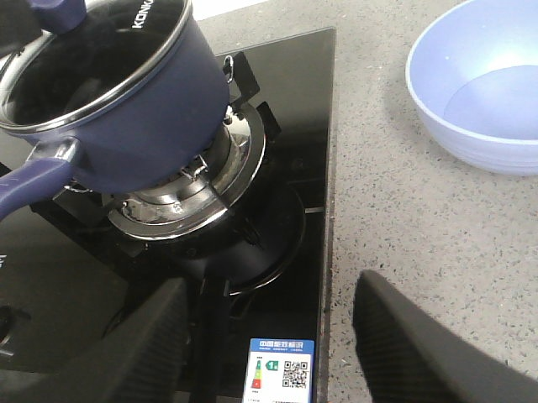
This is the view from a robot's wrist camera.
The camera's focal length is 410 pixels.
If the end effector travels 20 in straight along where it's pointed, does it stop short of the light-blue bowl seen at column 472, row 70? (Y/N)
N
Which direction along the image's vertical axis must the gripper shift to point at the light-blue bowl seen at column 472, row 70? Tell me briefly.
Up.
Is the purple lid knob seen at column 59, row 16 to your left, gripper-wise? (Y/N)
Y
The light-blue bowl seen at column 472, row 70, left or right of the fingertips, and how much? Tell me briefly.
For the light-blue bowl seen at column 472, row 70: 6.4 in to the right.
